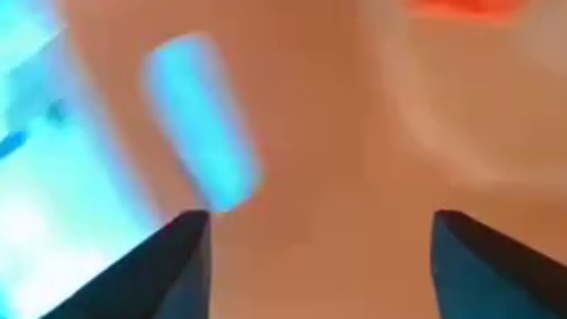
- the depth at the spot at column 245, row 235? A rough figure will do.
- Looks like 8 inches.
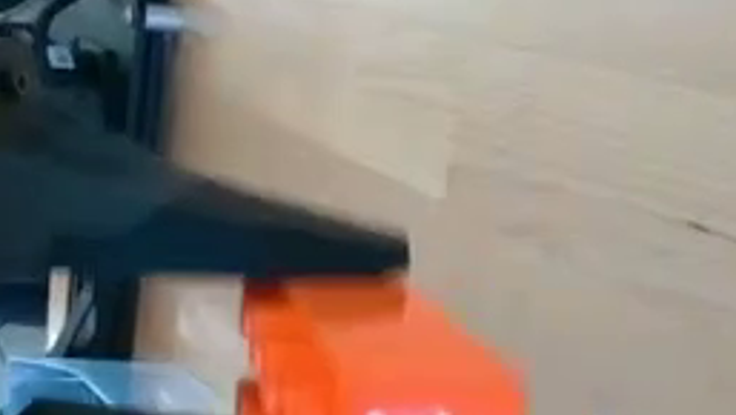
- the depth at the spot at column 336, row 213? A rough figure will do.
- Looks like 13 inches.
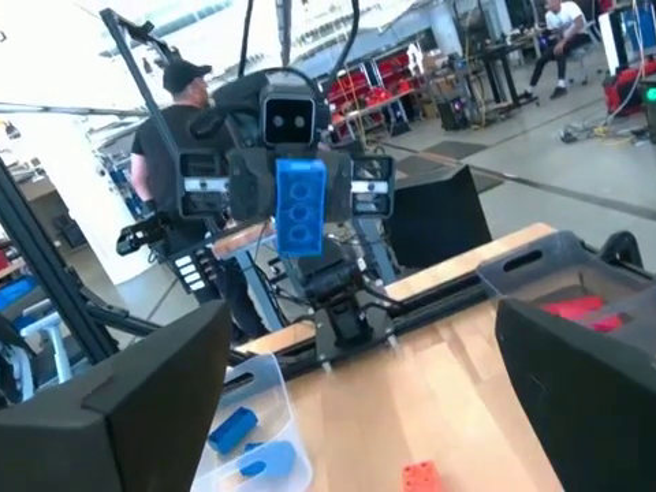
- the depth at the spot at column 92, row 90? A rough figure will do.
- Looks like 178 inches.
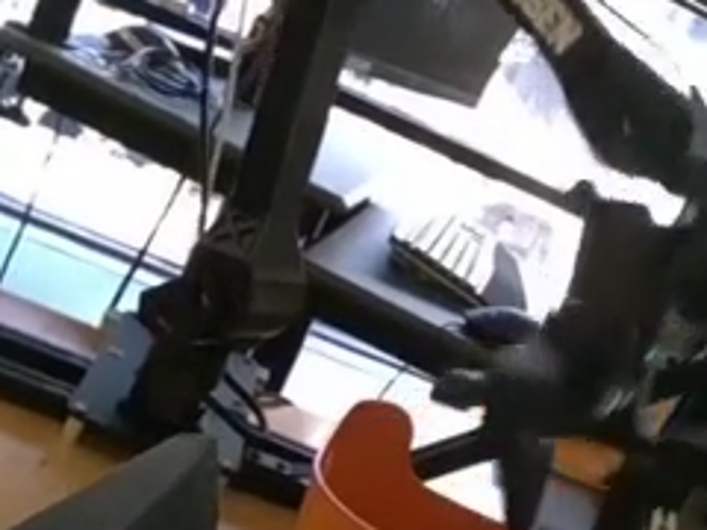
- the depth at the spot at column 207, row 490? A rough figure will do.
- Looks like 4 inches.
